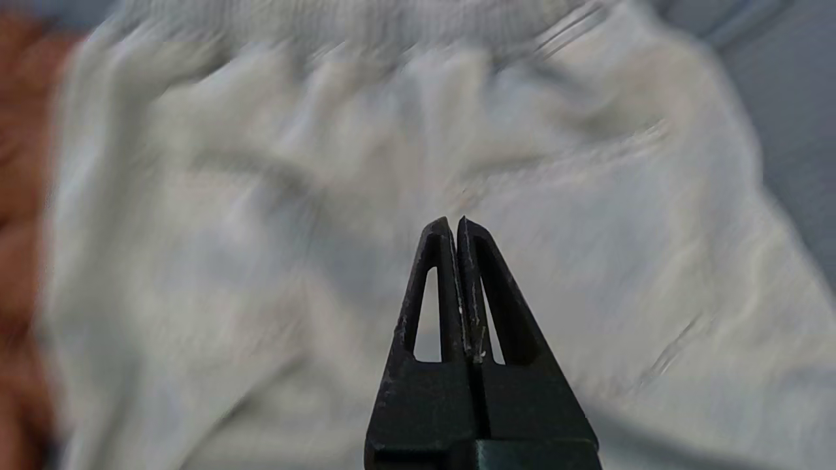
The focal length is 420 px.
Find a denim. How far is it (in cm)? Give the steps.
Pixel: (260, 228)
Opposite edges: (46, 235), (797, 235)
Size in the image = 797 - 46 = 751 px
True size ≈ 50.7 cm
Depth = focal length × true size / size in the image = 420 × 50.7 / 751 = 28.4 cm
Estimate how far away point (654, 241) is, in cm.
24.5
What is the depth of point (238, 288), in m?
0.291
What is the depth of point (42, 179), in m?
0.335
